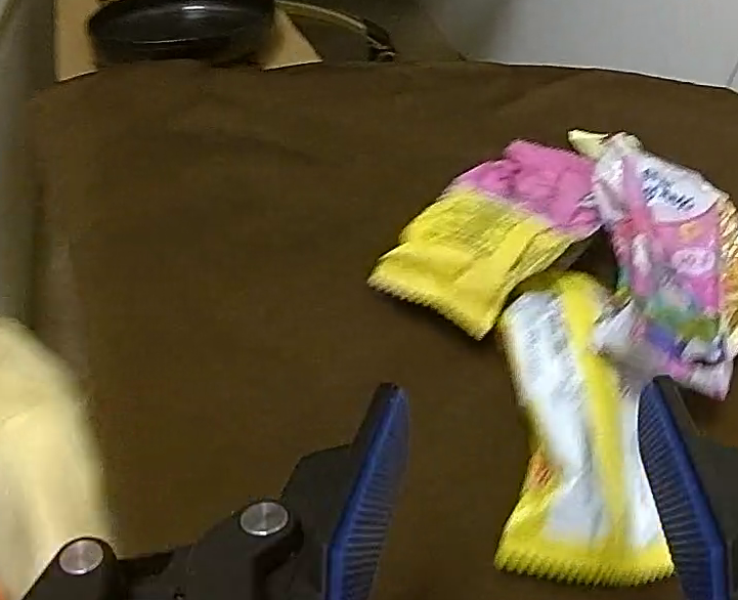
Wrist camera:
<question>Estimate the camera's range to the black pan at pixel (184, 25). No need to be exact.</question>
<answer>The depth is 29 inches.</answer>
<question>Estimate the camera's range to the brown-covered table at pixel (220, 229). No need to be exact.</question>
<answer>The depth is 9 inches.</answer>
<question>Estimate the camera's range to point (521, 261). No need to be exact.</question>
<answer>The depth is 9 inches.</answer>
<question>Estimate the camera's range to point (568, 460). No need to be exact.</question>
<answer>The depth is 7 inches.</answer>
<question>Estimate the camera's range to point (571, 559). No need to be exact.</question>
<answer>The depth is 6 inches.</answer>
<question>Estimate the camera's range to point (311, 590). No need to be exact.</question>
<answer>The depth is 3 inches.</answer>
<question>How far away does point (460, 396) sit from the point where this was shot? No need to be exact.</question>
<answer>Somewhere near 8 inches.</answer>
